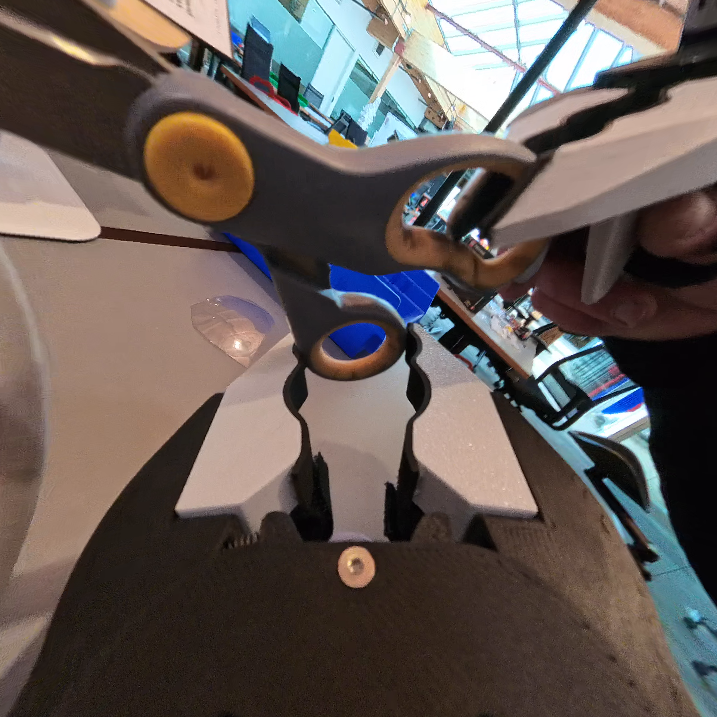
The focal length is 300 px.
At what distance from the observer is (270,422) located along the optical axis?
81mm

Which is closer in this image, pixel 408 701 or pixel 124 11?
pixel 408 701

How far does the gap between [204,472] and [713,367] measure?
24.6 centimetres

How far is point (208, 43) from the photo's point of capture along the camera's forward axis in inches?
10.02

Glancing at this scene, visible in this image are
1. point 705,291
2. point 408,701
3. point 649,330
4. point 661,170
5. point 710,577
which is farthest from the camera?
point 710,577

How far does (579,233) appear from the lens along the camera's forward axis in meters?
0.136

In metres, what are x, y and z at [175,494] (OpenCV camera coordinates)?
(-0.039, 0.029, 0.064)

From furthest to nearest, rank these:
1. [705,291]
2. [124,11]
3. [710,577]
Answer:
[710,577] → [124,11] → [705,291]

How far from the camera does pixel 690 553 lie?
241mm

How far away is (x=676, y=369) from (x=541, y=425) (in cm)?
339.6

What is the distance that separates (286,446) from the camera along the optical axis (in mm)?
75

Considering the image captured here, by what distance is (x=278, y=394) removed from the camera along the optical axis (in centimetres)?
9.1

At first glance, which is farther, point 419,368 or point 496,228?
point 419,368

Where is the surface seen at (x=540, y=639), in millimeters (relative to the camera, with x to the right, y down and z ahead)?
(25, 39, 42)

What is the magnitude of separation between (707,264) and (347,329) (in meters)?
0.294

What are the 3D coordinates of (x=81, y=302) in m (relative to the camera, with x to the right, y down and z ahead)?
(-0.201, -0.040, 0.218)

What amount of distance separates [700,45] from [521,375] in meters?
1.410

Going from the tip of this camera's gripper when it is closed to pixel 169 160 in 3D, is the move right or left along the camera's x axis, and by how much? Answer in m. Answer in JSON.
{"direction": "left", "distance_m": 0.029}

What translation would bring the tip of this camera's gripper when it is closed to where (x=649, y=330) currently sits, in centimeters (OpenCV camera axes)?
(15.1, 0.1, 0.5)

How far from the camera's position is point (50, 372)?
0.176m

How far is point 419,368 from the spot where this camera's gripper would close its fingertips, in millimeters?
57

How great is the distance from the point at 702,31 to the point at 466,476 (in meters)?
0.210

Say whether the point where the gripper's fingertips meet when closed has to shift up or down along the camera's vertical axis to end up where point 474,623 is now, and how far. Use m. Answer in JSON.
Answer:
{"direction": "down", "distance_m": 0.054}

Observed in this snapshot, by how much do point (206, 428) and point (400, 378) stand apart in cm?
35.3

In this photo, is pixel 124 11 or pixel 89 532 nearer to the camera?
pixel 89 532

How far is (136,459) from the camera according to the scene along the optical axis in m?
0.171

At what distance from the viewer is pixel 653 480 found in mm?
2859
